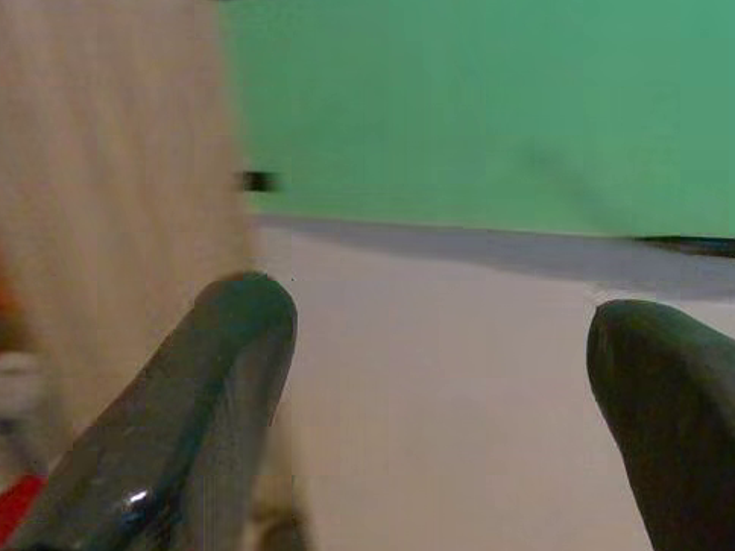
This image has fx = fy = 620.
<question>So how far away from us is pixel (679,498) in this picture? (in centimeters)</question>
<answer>7</answer>
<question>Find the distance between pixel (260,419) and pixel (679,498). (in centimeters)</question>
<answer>6</answer>
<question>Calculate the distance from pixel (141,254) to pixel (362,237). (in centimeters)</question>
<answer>40</answer>
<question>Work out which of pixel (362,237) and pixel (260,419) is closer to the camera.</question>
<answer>pixel (260,419)</answer>
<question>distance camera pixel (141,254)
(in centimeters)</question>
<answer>78</answer>
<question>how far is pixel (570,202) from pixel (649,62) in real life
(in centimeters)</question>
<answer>10</answer>
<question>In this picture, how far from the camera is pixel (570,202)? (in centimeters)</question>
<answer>42</answer>
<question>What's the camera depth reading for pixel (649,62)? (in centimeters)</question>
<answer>37</answer>
